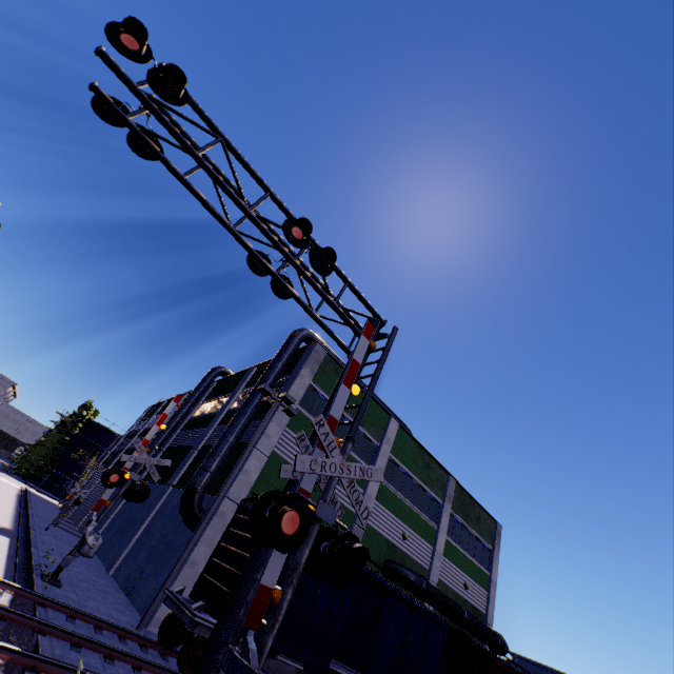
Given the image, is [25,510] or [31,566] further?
[25,510]

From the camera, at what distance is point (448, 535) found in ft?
83.4

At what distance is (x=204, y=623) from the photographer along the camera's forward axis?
372 inches

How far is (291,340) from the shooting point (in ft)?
69.8

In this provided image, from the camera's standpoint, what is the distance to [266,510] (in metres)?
4.96

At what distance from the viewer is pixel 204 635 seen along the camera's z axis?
9516 millimetres

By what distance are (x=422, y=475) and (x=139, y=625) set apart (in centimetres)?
1895

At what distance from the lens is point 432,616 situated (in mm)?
15156

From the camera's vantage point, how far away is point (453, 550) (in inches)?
1000

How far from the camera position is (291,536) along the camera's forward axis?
4617 mm

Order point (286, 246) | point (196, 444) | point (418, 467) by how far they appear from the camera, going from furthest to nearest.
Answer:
point (418, 467)
point (196, 444)
point (286, 246)

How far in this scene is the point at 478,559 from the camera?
27406mm

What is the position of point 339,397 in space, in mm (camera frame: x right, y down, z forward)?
(48, 1103, 6137)

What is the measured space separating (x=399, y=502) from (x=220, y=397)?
53.1 ft

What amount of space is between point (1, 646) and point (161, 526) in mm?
13484

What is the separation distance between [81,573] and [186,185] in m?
18.0

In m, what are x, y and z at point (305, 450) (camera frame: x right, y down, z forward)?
(-0.58, 2.12, 6.30)

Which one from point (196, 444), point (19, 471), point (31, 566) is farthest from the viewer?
point (19, 471)

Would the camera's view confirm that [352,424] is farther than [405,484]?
No

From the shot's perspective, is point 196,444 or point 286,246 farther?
point 196,444

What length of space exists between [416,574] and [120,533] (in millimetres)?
18822

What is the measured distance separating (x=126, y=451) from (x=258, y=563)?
41.6m

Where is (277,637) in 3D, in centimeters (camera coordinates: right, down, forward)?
(-188, 949, 1063)
